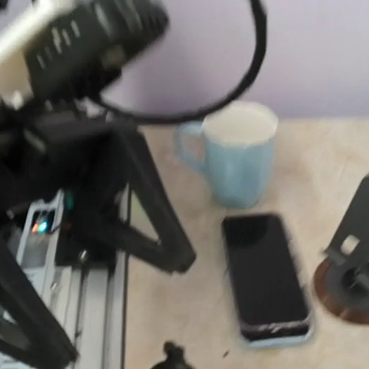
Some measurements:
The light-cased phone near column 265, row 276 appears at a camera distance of 19.1 inches.
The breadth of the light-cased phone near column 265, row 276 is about 2.7 inches.
